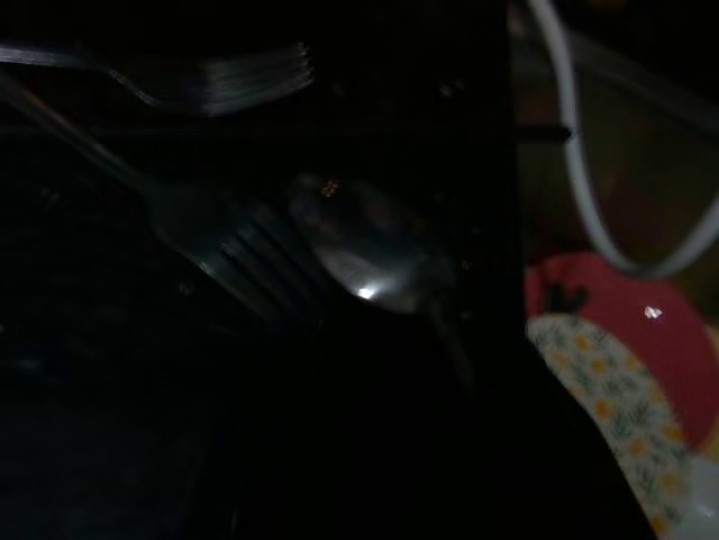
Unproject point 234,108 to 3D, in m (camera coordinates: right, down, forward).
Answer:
(-0.045, -0.058, 0.168)

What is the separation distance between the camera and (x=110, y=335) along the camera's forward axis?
10.8 cm

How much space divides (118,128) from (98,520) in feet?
0.361

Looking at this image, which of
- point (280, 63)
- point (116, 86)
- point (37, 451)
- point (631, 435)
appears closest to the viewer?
point (37, 451)

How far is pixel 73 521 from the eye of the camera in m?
0.098

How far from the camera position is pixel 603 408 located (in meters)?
0.403

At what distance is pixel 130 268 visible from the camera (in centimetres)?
10.9

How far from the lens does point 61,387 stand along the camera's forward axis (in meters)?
0.105

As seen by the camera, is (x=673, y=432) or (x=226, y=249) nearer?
(x=226, y=249)

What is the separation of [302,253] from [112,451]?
6.1 cm

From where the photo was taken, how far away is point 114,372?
106 mm

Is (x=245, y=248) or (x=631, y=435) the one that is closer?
(x=245, y=248)

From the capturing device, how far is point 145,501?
0.322 ft

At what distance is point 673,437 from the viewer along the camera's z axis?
0.403 m

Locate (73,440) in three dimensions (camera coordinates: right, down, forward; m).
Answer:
(-0.063, 0.039, 0.102)

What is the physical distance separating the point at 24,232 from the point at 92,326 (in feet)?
0.093

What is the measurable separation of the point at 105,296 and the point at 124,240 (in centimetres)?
1.5

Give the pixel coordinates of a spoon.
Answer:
(360, 261)
